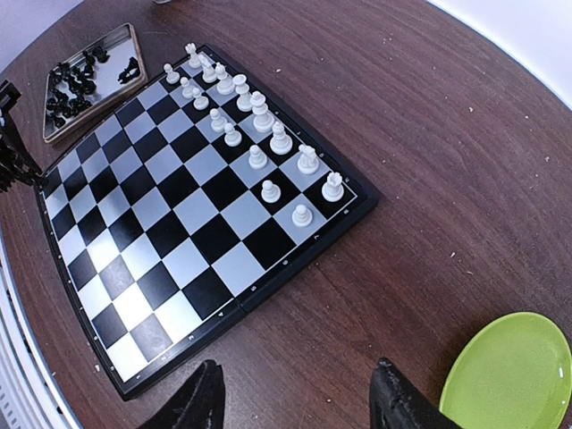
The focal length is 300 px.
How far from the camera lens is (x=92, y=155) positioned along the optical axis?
0.928ft

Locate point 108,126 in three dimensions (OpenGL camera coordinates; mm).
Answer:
(-208, 98, -295)

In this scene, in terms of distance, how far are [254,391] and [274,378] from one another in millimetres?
21

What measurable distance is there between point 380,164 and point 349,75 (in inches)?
4.57

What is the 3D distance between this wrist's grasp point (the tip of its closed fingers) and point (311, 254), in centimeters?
14.4

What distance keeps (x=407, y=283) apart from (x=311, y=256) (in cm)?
8.4

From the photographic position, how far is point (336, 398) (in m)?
0.21

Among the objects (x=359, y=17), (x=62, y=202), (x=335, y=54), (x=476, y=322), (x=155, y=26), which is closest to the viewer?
(x=476, y=322)

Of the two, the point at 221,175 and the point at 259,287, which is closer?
the point at 259,287

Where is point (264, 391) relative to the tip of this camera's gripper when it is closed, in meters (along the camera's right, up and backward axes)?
(-0.022, -0.089, -0.122)

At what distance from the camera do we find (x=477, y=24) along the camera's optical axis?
0.35 meters

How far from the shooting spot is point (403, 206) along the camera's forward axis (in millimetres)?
258

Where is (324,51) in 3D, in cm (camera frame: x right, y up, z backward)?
(4.1, 19.3, -32.8)

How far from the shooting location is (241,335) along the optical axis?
9.07 inches

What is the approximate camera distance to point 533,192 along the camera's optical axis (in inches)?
9.90

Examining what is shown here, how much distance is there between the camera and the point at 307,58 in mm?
325

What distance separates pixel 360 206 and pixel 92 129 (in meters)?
0.31

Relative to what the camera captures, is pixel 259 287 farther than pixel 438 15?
No

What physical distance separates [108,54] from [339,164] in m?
0.40

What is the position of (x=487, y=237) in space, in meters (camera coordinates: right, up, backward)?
(0.183, -0.023, -0.241)

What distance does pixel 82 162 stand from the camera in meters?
0.28

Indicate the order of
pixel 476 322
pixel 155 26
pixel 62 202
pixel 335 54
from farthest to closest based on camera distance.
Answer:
1. pixel 155 26
2. pixel 335 54
3. pixel 62 202
4. pixel 476 322

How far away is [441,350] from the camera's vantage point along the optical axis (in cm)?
21.4

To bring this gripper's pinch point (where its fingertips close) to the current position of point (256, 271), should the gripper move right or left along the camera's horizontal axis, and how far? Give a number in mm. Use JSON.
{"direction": "left", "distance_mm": 28}

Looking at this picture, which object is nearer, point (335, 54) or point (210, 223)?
point (210, 223)

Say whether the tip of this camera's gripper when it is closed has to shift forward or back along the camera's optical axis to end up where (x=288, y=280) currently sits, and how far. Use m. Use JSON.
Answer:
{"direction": "forward", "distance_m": 0.143}

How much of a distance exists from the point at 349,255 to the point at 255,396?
0.14m
